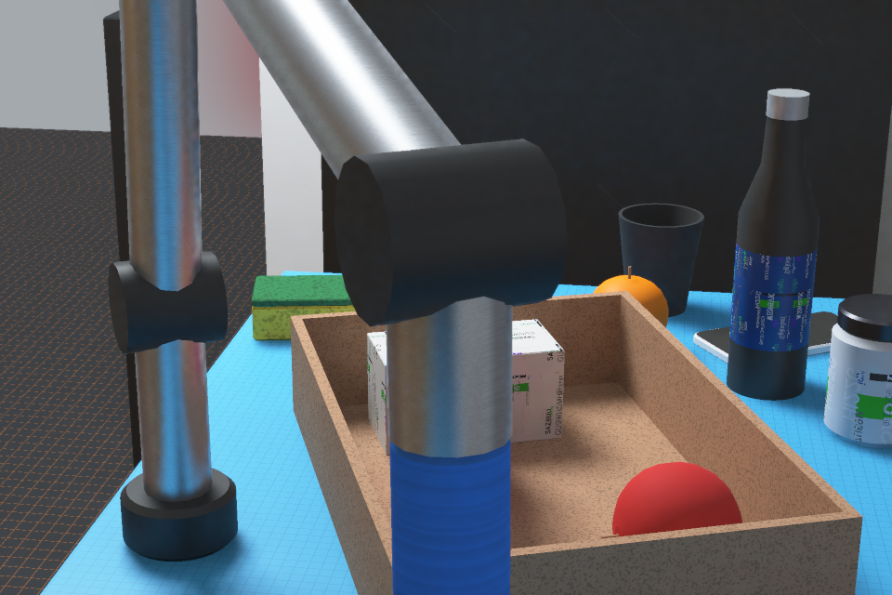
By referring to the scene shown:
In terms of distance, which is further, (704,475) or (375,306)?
(704,475)

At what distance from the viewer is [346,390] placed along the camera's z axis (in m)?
1.152

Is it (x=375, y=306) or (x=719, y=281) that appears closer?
(x=375, y=306)

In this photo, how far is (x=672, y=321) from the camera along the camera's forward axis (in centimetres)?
134.0

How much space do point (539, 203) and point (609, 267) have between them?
3.857 feet

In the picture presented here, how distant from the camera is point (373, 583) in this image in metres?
0.847

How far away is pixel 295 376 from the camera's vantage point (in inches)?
44.47

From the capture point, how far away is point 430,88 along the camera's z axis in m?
1.612

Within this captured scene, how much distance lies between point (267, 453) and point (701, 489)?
0.346 m

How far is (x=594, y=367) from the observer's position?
119.4 cm

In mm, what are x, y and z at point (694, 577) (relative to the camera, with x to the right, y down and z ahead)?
(133, 150, 826)

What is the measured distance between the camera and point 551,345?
3.573ft

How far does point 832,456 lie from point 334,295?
1.423ft

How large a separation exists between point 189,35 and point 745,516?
0.453 m

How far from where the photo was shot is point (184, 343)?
90.8 cm

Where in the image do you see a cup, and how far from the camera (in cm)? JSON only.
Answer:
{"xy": [662, 247], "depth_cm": 131.9}

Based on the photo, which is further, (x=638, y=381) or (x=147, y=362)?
(x=638, y=381)

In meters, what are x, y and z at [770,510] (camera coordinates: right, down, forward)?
(0.197, 0.129, 0.938)
